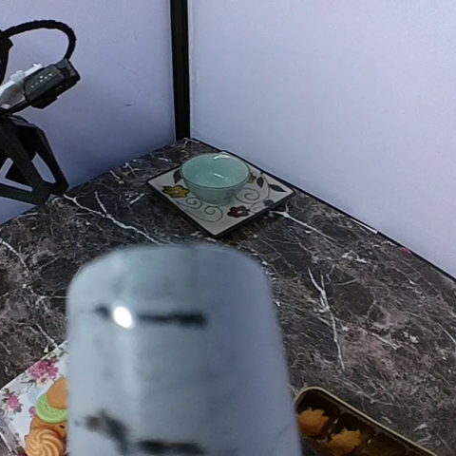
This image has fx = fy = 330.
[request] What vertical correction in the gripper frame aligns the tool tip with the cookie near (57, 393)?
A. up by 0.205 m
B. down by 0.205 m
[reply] B.
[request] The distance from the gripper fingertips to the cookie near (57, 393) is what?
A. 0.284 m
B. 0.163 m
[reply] A.
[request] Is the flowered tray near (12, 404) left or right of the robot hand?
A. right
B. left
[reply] B.
